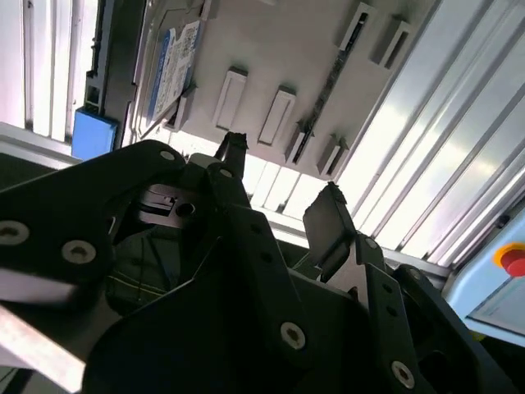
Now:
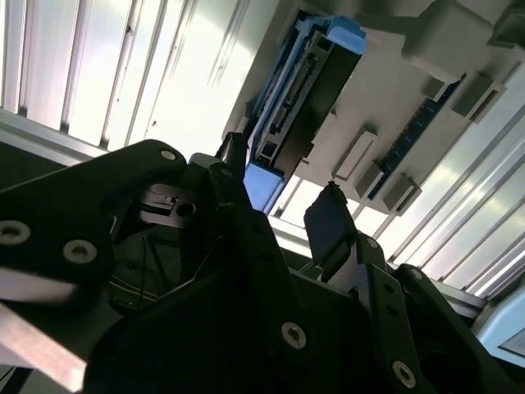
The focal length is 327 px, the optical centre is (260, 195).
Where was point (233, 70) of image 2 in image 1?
hidden
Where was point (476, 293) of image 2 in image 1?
[439, 262]
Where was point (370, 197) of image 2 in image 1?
[295, 161]
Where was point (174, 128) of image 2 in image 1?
hidden
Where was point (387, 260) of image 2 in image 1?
hidden
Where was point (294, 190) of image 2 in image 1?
hidden
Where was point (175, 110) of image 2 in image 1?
hidden
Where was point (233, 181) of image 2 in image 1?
on the gripper
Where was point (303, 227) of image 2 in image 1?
hidden
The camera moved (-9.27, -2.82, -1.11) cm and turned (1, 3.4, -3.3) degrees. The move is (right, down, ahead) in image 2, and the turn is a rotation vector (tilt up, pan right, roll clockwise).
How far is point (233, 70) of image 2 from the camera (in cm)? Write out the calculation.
Match in image 1: hidden, so can't triangulate
Estimated depth ≈ 29.4 cm
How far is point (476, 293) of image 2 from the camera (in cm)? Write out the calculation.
Match in image 1: (439, 262)
Lens distortion: small
Without the rotation = (439, 262) rotated by (-1, -3.4, 3.3) degrees = (411, 275)
Shift in x = 411 - 476 = -65 px
Pixels from centre = 411 - 260 = 151 px
Depth = (focal length * move right - pixels from centre * move ahead) / shift = (327 * (-9.27) - 151 * (-1.11)) / (-65) = (-3031.29 - (-167.61)) / (-65) = -2863.68 / (-65) = 44.1 cm
